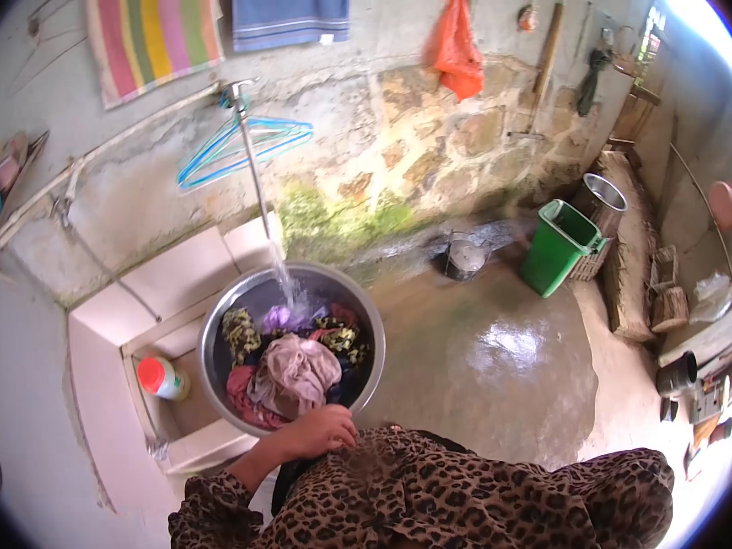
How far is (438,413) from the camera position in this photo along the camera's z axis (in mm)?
1351

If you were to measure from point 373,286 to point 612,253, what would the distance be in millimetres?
2004

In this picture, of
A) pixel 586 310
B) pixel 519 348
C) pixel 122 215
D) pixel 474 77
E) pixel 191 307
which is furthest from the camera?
pixel 586 310

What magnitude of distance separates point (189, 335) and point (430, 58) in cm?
165.8

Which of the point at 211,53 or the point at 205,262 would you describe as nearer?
the point at 211,53

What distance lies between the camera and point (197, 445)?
2.675 feet

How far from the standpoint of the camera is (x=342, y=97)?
0.865m

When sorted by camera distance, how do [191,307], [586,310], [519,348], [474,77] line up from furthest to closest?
[586,310] > [519,348] > [191,307] > [474,77]

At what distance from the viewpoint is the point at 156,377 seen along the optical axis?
2.941 feet

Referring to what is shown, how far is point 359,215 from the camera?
4.624ft

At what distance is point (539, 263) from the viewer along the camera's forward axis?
159.7 centimetres

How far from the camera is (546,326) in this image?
159.2 cm

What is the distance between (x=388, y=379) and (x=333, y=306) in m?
0.640

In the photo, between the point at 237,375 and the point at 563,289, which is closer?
the point at 237,375

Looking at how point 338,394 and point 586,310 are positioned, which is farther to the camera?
point 586,310

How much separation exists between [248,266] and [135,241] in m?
0.525

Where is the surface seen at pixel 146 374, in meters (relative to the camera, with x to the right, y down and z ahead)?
(-0.937, 0.449, 0.883)

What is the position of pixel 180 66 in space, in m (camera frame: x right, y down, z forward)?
(-0.440, -0.484, 0.415)

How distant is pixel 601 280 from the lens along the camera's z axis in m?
1.809

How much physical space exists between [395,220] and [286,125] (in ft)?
3.155

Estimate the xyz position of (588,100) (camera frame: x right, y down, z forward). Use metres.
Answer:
(1.585, -1.184, 1.211)

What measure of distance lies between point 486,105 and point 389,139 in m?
0.639

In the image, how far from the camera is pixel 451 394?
55.44 inches
